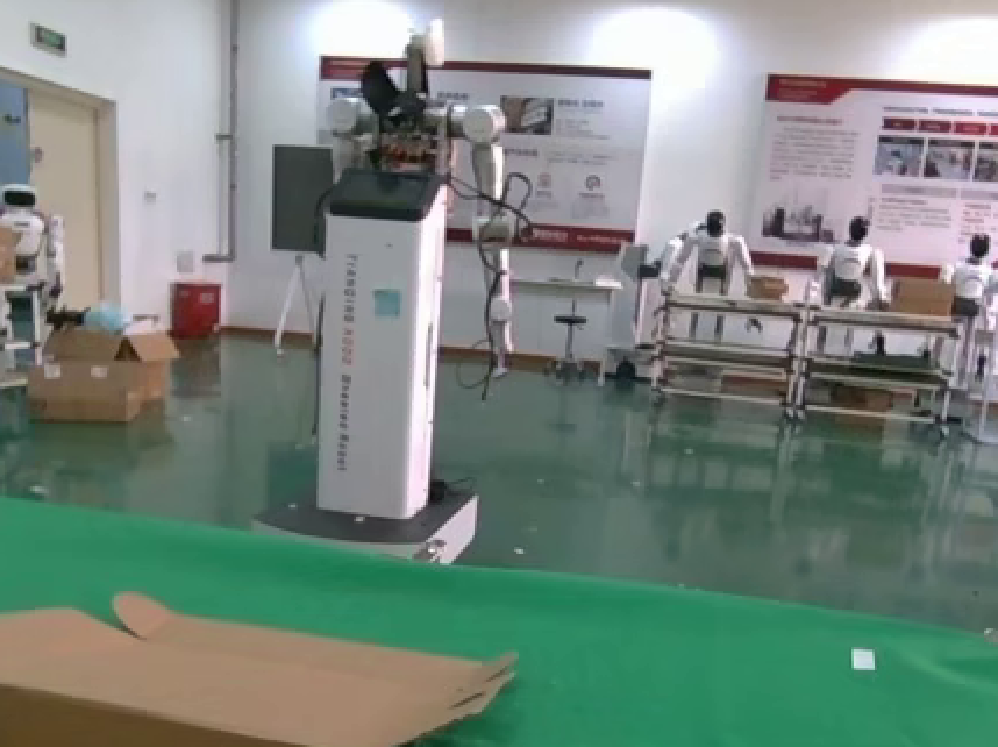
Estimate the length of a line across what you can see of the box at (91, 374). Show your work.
True size ≈ 70.9 cm
Edge pixels: (29, 373), (166, 377)
Size in pixels = √((166 - 29)² + (377 - 373)²) = 137 px
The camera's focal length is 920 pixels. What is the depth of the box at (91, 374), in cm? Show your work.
Depth = focal length × true size / size in pixels = 920 × 70.9 / 137 = 476.1 cm
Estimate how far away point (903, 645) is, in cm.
72.3
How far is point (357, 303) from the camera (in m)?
2.486
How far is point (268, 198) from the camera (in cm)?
692.5
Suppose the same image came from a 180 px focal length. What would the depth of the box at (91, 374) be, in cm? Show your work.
Depth = focal length × true size / size in pixels = 180 × 70.9 / 137 = 93.2 cm
